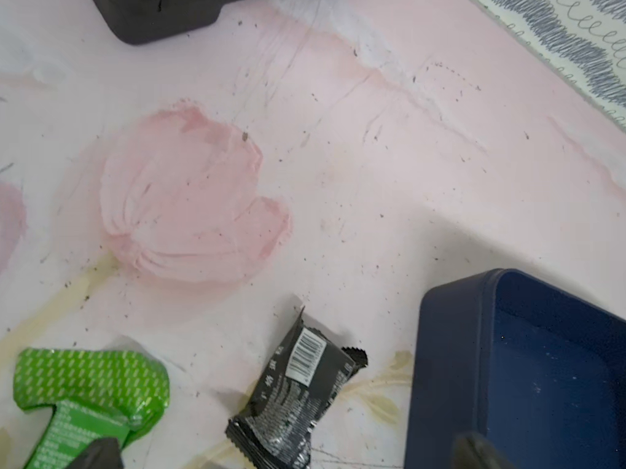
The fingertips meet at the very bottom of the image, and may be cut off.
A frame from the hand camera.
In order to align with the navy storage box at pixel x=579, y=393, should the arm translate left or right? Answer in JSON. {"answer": "right"}
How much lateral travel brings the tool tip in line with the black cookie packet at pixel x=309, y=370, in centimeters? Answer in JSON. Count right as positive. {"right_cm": 1.2}
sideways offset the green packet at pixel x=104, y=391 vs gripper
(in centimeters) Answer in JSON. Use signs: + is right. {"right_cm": -8.5}
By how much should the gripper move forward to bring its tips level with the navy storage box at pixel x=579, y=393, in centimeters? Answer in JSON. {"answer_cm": 16.1}
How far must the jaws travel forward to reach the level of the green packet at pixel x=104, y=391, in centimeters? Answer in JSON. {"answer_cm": 7.8}
